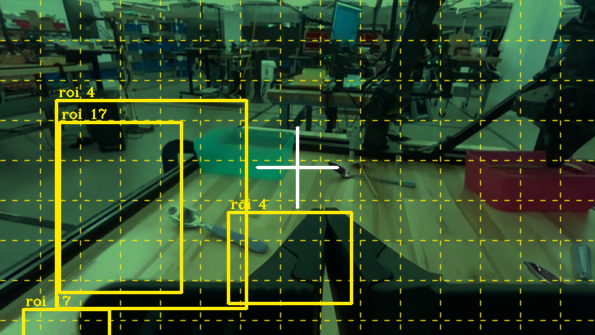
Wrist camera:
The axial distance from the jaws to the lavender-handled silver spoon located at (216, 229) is 26.4 cm.
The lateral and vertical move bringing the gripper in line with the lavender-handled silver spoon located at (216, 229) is 12.6 cm to the left and 16.2 cm down.
